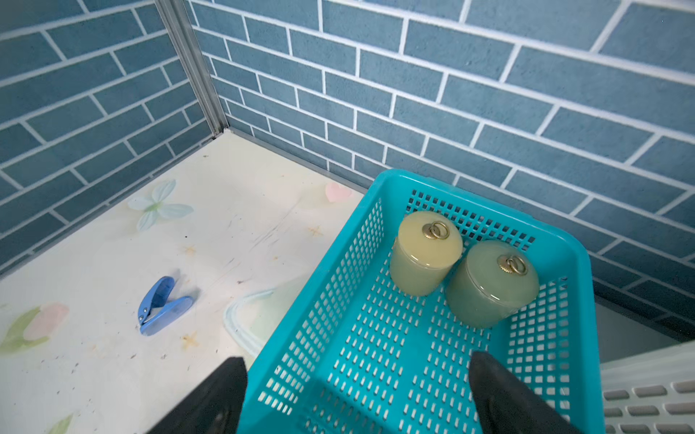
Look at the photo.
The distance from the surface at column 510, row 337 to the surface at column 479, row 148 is 245 mm.
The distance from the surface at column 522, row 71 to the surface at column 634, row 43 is 84 mm.
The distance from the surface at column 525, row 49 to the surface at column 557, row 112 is 76 mm.
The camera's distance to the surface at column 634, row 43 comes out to 219 mm.
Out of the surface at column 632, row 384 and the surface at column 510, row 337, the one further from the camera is the surface at column 510, row 337.
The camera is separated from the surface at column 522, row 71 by 276 mm.
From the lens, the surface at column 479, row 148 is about 355 mm away.
